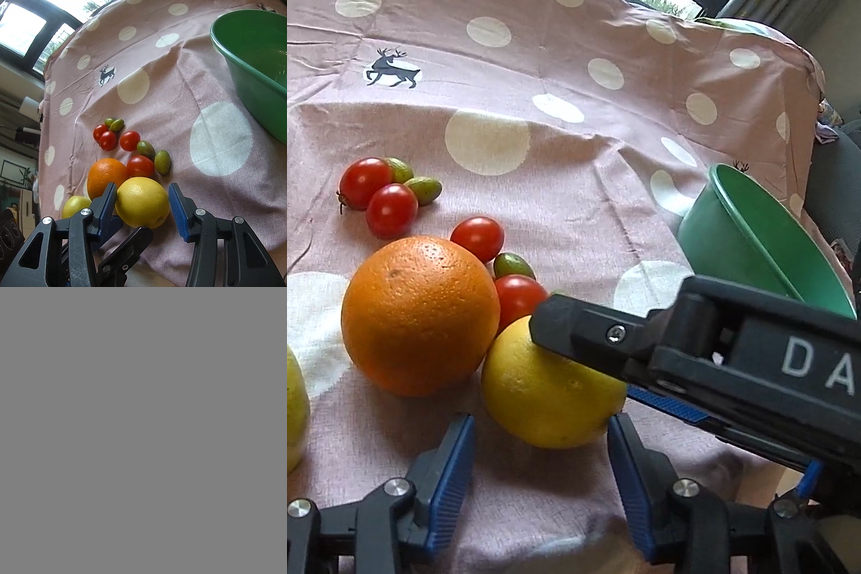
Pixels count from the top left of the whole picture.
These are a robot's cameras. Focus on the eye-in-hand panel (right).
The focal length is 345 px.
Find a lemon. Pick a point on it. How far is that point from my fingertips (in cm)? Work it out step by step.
Where the fingertips would meet: at (546, 425), depth: about 13.1 cm
Lemon: at (547, 400), depth: about 11.1 cm
Ahead = object depth - fingertip depth = 11.1 - 13.1 = -2.0 cm
Right of the fingertips: about 0.0 cm
Down from the fingertips: about -1.3 cm
Straight-line distance = sqrt(ahead^2 + right^2 + down^2) = sqrt((-2.0)^2 + 0.0^2 + (-1.3)^2) = 2.4 cm
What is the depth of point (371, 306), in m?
0.102
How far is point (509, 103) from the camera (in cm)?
30.9
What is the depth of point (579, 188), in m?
0.245
